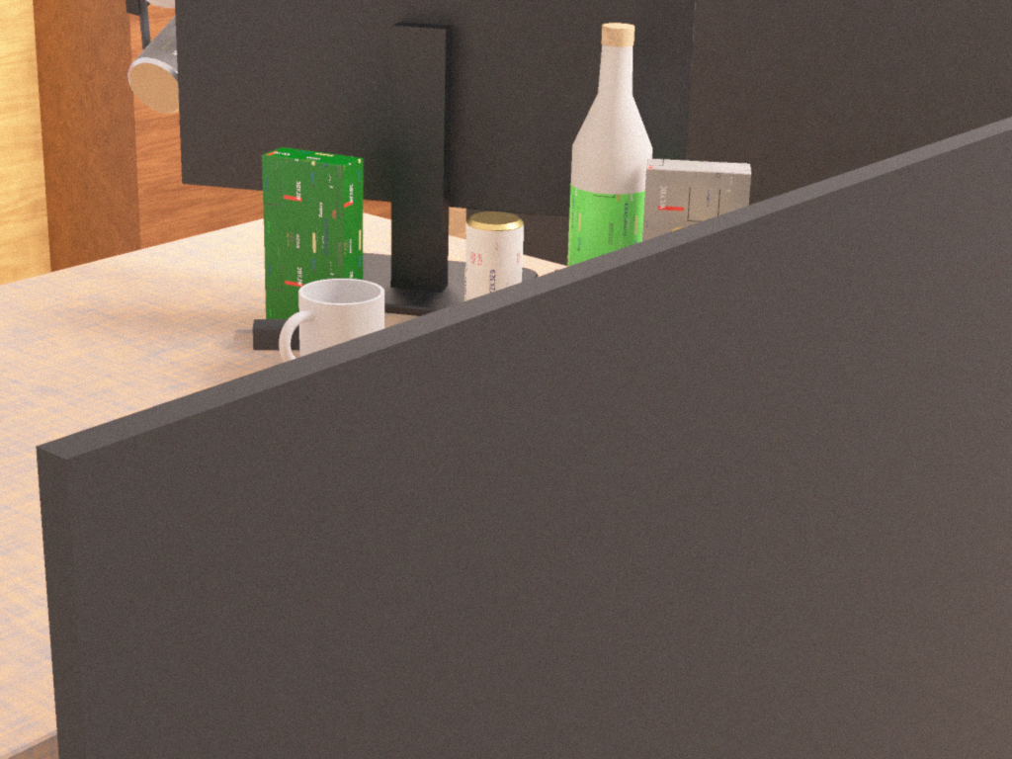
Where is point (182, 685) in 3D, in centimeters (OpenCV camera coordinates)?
(-14.5, 13.7, 78.2)

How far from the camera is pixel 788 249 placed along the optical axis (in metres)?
1.11

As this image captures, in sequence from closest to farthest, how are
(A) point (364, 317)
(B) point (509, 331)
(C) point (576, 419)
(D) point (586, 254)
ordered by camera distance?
(B) point (509, 331) → (C) point (576, 419) → (A) point (364, 317) → (D) point (586, 254)

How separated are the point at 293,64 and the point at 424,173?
17.8cm

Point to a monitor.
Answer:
(421,106)

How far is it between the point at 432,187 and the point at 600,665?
0.80 metres

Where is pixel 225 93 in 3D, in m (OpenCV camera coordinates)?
(-0.290, -0.297, 1.807)

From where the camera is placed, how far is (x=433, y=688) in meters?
0.93

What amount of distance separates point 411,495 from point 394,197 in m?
0.93

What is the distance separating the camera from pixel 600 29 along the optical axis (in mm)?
1696

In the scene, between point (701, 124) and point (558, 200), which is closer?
point (558, 200)

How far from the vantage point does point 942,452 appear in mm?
1388

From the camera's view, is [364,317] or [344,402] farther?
[364,317]

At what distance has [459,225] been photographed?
4867mm

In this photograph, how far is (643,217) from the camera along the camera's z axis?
1616 mm

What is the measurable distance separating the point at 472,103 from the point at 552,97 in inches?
3.25

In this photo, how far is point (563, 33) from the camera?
5.596 ft

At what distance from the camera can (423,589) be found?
90.3 centimetres
